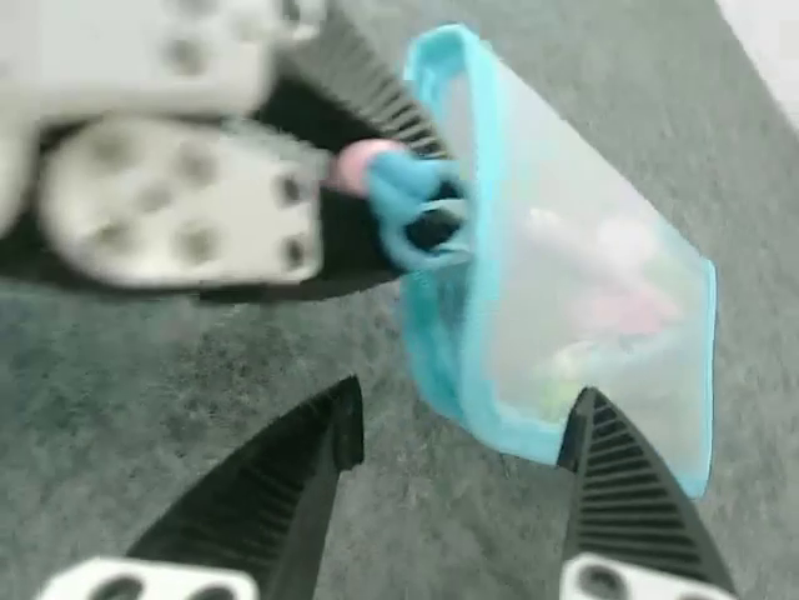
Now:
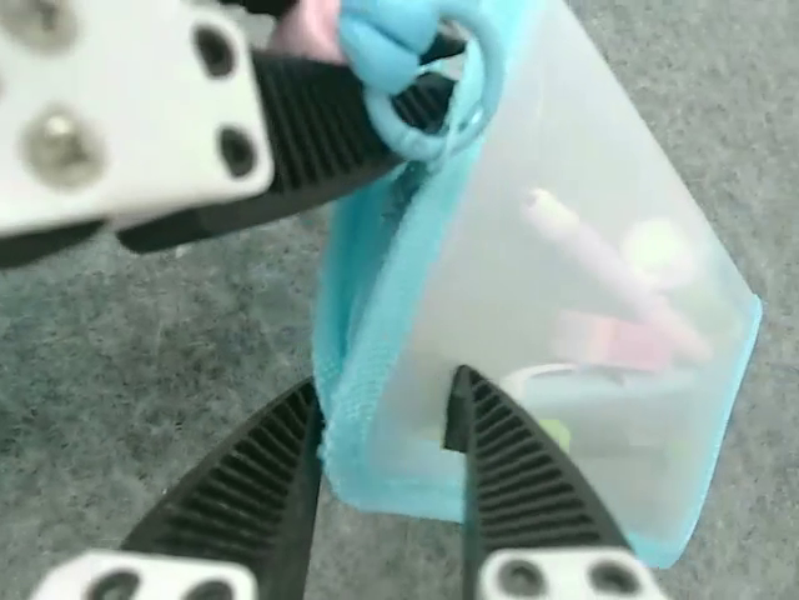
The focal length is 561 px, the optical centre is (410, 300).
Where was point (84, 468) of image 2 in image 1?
[129, 448]
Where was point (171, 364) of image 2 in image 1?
[208, 363]
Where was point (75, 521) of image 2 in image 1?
[119, 494]
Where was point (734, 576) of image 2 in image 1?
hidden
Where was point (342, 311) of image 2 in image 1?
moved
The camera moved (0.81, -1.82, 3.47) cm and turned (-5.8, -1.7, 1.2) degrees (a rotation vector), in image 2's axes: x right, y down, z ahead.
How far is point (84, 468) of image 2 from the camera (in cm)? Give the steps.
In image 1: (129, 448)
Lens distortion: small
With the camera's turn undone = (129, 448) rotated by (5.8, 1.7, -1.2) degrees = (158, 392)
Parallax in y = 392 - 468 = -76 px
Pixels from centre = 392 - 300 = 92 px
Depth = (focal length · move down - pixels from centre · move ahead) / parallax = (561 · (-1.82) - 92 · 3.47) / (-76) = (-1021.02 - 319.24) / (-76) = -1340.26 / (-76) = 17.6 cm
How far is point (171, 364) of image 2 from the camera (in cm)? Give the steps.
In image 1: (208, 363)
Lens distortion: small
With the camera's turn undone = (208, 363) rotated by (5.8, 1.7, -1.2) degrees = (229, 310)
Parallax in x = 229 - 171 = 58 px
Pixels from centre = 229 - 410 = -181 px
Depth = (focal length · move right - pixels from centre · move ahead) / parallax = (561 · 0.81 - (-181) · 3.47) / 58 = (454.41 - (-628.07)) / 58 = 1082.48 / 58 = 18.7 cm
